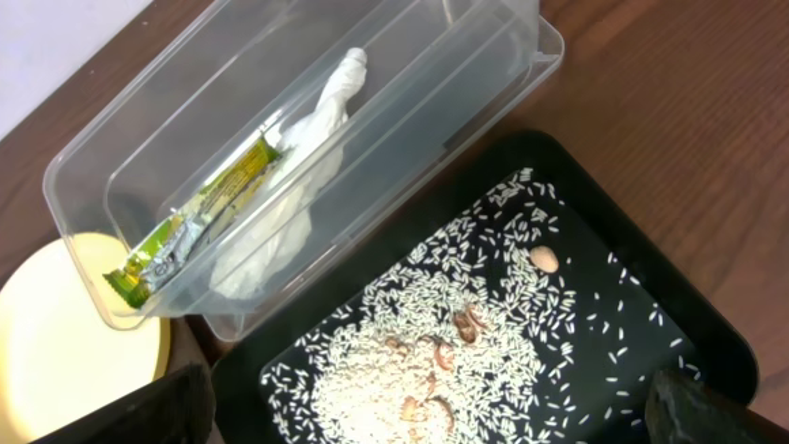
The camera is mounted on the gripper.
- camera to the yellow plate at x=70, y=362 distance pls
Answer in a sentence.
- It's about 35.7 cm away.
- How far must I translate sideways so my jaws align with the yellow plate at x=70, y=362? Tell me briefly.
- Should be 29.1 cm left.
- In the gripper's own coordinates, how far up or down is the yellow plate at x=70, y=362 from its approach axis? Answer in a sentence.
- Shift 16.6 cm down.
